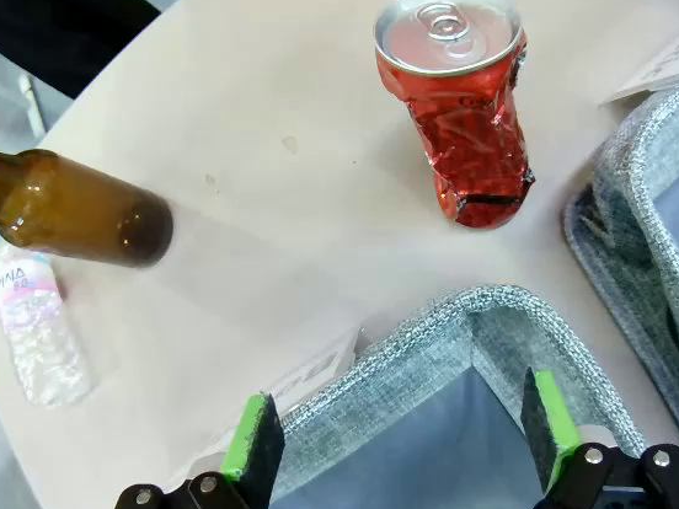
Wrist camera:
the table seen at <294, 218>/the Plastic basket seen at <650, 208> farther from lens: The table
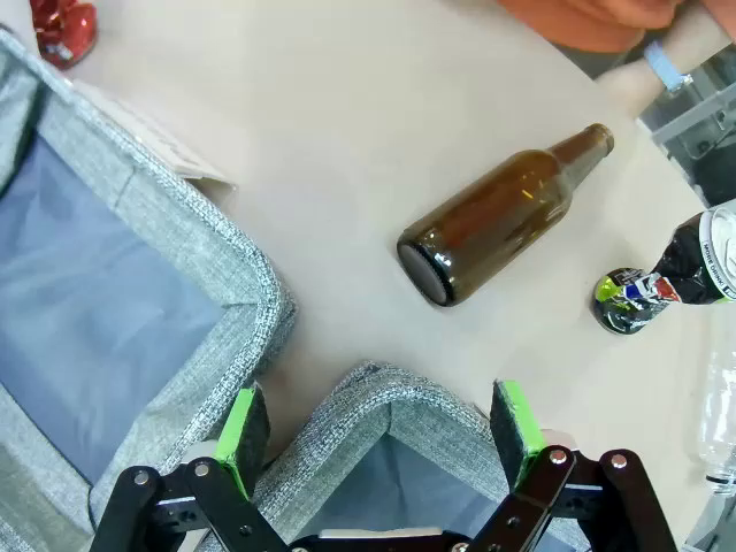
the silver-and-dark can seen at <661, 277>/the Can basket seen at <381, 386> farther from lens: The silver-and-dark can
